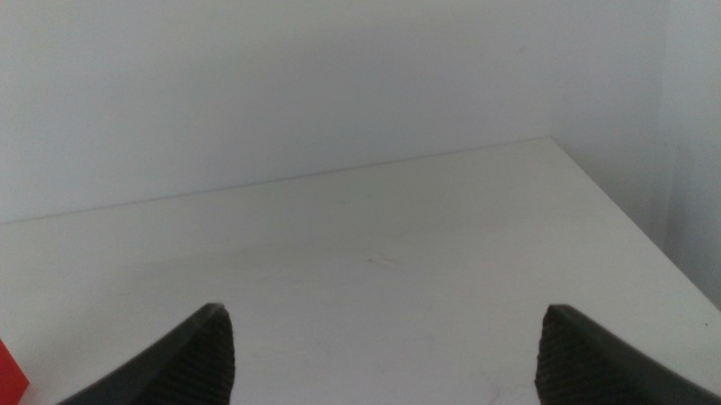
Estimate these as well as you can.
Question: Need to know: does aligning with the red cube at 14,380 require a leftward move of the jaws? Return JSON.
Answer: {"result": true}

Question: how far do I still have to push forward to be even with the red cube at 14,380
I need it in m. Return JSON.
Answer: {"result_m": 0.203}

